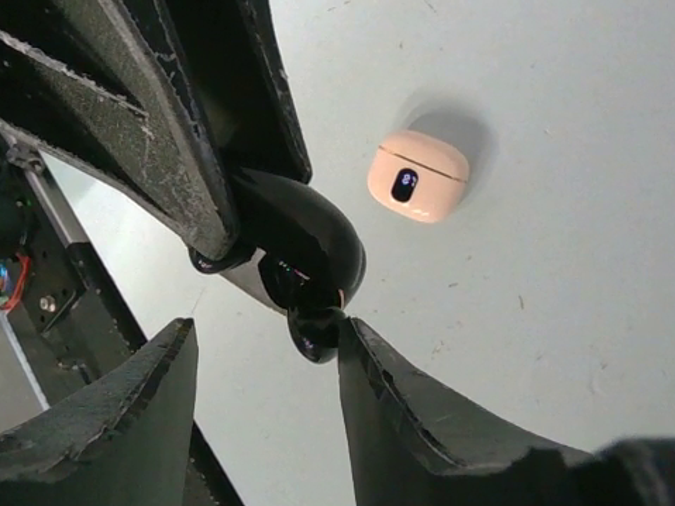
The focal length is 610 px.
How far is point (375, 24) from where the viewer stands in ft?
1.206

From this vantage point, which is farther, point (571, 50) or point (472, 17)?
point (472, 17)

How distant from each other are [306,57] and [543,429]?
261 millimetres

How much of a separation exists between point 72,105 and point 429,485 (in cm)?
11.5

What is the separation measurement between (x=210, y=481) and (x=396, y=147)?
28.0cm

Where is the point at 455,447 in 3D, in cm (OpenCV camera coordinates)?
(1.3, 2.2, 7.1)

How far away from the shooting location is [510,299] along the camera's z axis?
13.38 inches

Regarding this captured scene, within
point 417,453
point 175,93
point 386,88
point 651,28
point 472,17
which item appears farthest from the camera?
point 386,88

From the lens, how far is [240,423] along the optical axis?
42.6 cm

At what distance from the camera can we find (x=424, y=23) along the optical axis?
1.162ft

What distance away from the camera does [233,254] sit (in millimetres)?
141

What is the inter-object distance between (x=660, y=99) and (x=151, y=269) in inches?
13.57

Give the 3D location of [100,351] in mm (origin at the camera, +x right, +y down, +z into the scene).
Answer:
(-197, 82, 484)

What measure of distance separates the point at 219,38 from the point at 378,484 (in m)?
0.104

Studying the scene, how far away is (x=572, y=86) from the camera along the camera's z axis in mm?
322

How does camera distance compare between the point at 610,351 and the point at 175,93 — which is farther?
the point at 610,351

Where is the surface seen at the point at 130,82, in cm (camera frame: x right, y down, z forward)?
(-4.3, -3.5, 12.2)

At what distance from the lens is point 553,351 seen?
0.331 metres

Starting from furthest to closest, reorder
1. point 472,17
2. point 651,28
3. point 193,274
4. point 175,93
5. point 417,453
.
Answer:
point 193,274, point 472,17, point 651,28, point 175,93, point 417,453

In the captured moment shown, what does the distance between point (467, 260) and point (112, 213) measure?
0.937ft

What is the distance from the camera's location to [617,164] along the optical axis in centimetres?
31.5

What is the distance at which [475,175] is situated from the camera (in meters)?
0.346

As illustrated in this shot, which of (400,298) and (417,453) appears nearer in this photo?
(417,453)
